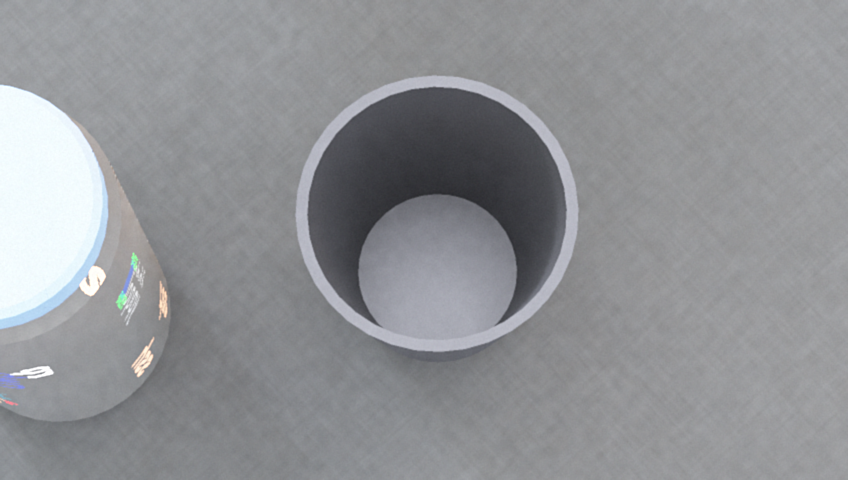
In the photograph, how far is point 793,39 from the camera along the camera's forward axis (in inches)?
32.69

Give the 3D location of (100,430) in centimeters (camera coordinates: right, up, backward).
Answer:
(-9.2, -5.4, -80.8)

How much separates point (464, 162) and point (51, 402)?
0.131 metres

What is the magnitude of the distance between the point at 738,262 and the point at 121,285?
199 mm

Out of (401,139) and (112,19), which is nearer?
(401,139)

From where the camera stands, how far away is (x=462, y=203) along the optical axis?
81.7 centimetres

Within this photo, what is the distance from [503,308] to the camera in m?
0.810

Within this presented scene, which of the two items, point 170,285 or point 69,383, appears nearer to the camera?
point 69,383

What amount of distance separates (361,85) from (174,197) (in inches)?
2.49

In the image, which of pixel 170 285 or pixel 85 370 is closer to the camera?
pixel 85 370

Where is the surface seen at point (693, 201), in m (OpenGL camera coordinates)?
(0.078, 0.011, -0.821)

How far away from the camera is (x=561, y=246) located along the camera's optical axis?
2.411ft

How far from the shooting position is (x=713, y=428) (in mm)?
807

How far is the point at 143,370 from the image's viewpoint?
0.794m

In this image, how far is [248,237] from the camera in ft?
2.688

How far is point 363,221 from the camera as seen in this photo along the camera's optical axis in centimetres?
80.4

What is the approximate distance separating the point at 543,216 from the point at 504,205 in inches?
1.38
